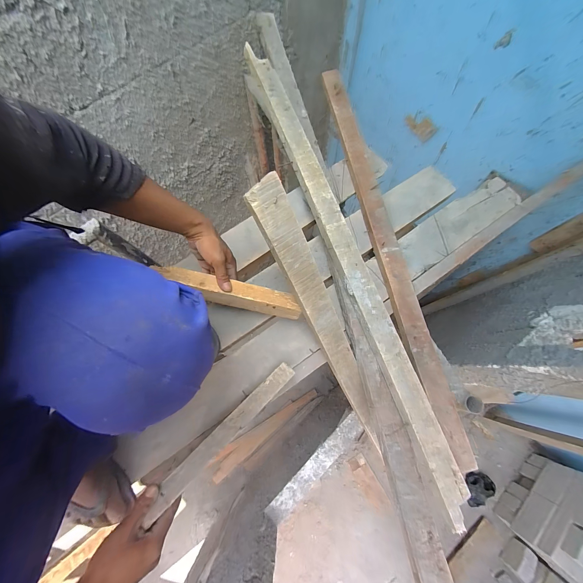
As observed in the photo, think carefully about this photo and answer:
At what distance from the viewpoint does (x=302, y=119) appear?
70.6cm

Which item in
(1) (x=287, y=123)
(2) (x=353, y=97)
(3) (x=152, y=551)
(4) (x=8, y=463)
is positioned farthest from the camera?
(2) (x=353, y=97)

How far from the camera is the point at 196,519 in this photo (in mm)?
2023

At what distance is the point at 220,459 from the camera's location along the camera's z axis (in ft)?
6.75

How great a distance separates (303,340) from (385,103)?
1.12 m

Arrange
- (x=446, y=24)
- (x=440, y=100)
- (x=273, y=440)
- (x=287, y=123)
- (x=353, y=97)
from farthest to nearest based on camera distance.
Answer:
1. (x=273, y=440)
2. (x=353, y=97)
3. (x=440, y=100)
4. (x=446, y=24)
5. (x=287, y=123)

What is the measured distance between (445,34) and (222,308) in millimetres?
1109

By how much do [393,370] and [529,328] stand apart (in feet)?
1.70

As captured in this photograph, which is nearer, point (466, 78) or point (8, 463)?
point (8, 463)

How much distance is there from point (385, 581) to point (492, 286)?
223.9cm

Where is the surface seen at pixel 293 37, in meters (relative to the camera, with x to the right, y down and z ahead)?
(0.007, -0.906, 0.924)

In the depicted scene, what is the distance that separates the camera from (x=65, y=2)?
0.54 meters

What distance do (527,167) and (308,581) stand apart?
9.393 feet

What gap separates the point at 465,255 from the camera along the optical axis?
0.66 metres

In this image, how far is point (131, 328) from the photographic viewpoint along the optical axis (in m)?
0.21

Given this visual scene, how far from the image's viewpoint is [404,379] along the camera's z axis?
1.705 ft

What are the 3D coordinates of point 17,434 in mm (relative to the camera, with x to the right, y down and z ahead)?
(-329, 171, 311)

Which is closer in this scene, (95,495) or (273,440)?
(95,495)

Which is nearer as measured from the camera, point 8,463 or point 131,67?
point 8,463

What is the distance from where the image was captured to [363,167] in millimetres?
698

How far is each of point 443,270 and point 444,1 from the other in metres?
0.84

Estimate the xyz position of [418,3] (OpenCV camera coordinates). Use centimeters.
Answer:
(40.7, -91.9, 82.7)

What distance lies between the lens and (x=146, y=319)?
21.9 cm
